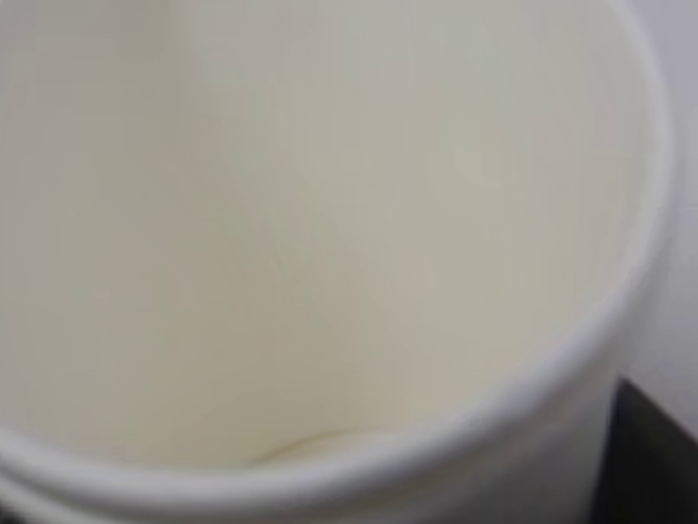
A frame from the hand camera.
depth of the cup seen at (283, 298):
143 millimeters
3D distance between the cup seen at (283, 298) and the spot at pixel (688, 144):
113 millimeters
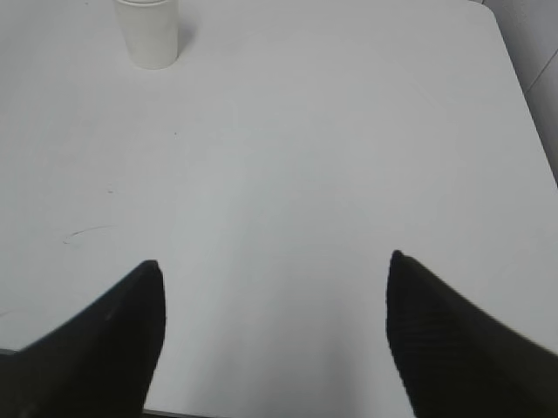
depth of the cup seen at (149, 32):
437 millimeters
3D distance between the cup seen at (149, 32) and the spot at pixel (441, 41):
377 millimeters
